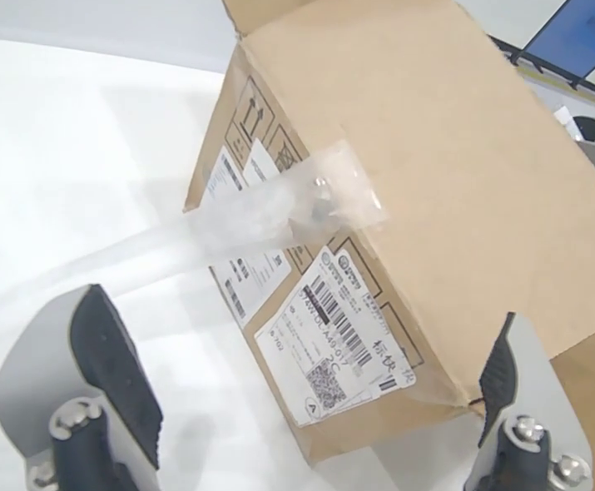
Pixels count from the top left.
Prompt: What is the distance between the camera and the point at (61,263)?
[1] 10 centimetres [2] 6 centimetres [3] 16 centimetres [4] 28 centimetres
Response: [4]

Prompt: What's the camera's distance to the point at (19,103)?
[1] 24 centimetres [2] 35 centimetres
Response: [2]

Prompt: By how much does the camera's distance to the point at (374,459) exceed its distance to the point at (516,329)?
[1] 19 centimetres [2] 5 centimetres [3] 10 centimetres
Response: [1]

Prompt: What's the distance to the point at (579,20) from the camera position?
[1] 341 centimetres [2] 166 centimetres
Response: [1]

Prompt: Camera distance of the point at (592,64)?
[1] 1801 centimetres [2] 844 centimetres [3] 3843 centimetres [4] 396 centimetres
Response: [4]

Prompt: What is the distance between the camera and the point at (106,180)?
[1] 59 centimetres [2] 178 centimetres [3] 103 centimetres [4] 34 centimetres
Response: [4]

Prompt: Between the point at (61,263) and the point at (579,20), what's the distance?
[1] 68 centimetres [2] 128 centimetres [3] 239 centimetres [4] 448 centimetres
Response: [4]

Prompt: Give the 3D distance separating the point at (516,329) and the point at (374,459).
[1] 71 centimetres [2] 24 centimetres [3] 41 centimetres
Response: [2]

